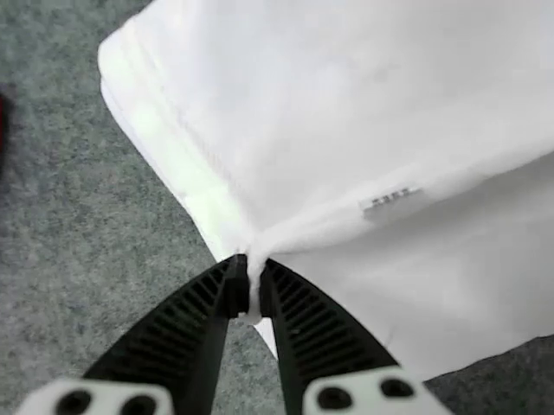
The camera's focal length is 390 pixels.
1. Work out how far the spot at pixel (77, 193) is from the spot at pixel (16, 275). Measure in mm. Digits only.
45
2. what is distance of the white shirt at (389, 104) to the camera
Measure in mm. Digits only.
137
3. How far into the scene is the spot at pixel (16, 275), counting from the camera? Measure in mm. Digits only.
162
4. The spot at pixel (98, 278): how much farther than the small sewn tag at (389, 199)? Measure in mm. Digits only.
26
5. What distance is the spot at pixel (77, 193) from the camera at? Measure in mm. Digits only.
155
